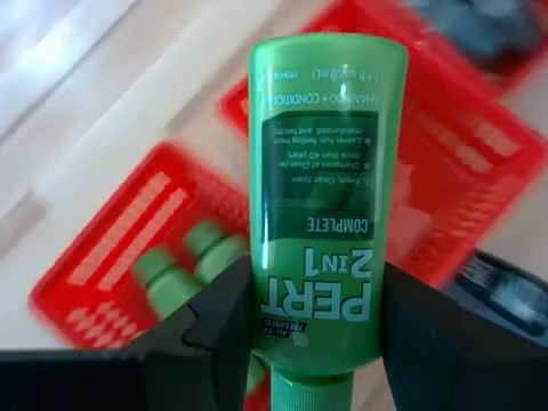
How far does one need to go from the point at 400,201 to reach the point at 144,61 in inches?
9.90

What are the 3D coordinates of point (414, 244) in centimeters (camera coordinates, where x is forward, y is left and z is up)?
(25.0, -9.6, -2.7)

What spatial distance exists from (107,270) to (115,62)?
0.19 m

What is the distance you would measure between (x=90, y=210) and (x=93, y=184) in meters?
0.02

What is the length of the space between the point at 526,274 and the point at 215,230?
189 millimetres

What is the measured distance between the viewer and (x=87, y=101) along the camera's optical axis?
1.073ft

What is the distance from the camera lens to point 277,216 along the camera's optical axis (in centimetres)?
8.3

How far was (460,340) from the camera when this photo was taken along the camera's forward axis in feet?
0.20

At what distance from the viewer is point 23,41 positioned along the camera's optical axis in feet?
1.12

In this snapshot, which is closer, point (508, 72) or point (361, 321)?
point (361, 321)

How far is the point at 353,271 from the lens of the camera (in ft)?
0.27

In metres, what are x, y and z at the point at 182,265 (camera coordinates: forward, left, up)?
(0.252, 0.063, -0.041)

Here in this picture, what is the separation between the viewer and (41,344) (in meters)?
0.28

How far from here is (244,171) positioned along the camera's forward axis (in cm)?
30.4

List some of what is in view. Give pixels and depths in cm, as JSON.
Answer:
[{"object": "green tube", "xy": [321, 217], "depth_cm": 8.1}, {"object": "red basket", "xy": [126, 240], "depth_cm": 25.7}]

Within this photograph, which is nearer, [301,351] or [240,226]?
[301,351]

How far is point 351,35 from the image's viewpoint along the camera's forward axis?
7.8cm

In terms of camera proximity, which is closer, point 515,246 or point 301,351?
point 301,351
